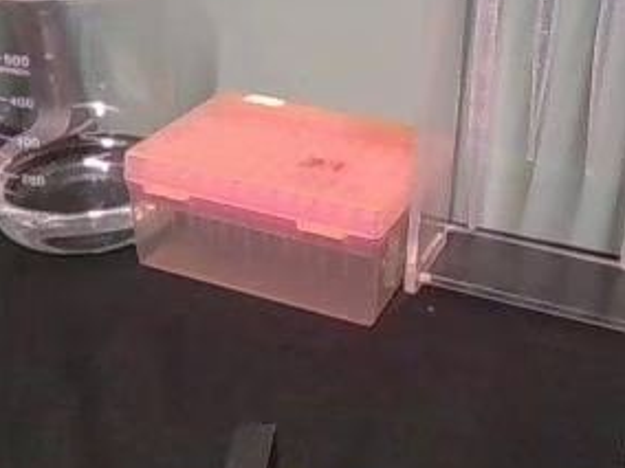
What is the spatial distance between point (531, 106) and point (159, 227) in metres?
0.171

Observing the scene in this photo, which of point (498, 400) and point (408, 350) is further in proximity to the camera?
point (408, 350)

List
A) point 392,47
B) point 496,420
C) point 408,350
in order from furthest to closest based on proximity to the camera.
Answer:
point 392,47
point 408,350
point 496,420

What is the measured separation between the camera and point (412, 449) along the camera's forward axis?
29.3 centimetres

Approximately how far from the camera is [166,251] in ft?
1.252

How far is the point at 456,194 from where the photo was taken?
0.413 meters

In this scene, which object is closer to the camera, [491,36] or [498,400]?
[498,400]

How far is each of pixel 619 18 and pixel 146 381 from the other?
0.774ft

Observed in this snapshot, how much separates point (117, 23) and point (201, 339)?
13.1 centimetres

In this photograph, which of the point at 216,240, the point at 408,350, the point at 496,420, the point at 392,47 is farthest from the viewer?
the point at 392,47

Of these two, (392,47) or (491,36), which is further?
(392,47)

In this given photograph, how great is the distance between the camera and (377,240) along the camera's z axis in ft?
1.092

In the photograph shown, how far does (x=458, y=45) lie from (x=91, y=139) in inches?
6.49

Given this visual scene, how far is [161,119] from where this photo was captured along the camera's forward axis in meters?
0.393

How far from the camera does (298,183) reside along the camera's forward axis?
352mm

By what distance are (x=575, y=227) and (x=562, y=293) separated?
0.045 meters

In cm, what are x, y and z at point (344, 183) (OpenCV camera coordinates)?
(1.4, -2.1, 35.2)

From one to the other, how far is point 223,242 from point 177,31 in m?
0.135

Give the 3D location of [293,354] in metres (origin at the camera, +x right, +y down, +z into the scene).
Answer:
(-0.006, 0.046, 0.337)

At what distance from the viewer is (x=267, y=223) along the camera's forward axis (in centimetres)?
35.0

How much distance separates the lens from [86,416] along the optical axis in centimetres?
31.1

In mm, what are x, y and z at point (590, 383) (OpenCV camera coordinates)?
(105, 56, 320)

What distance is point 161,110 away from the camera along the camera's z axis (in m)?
0.392
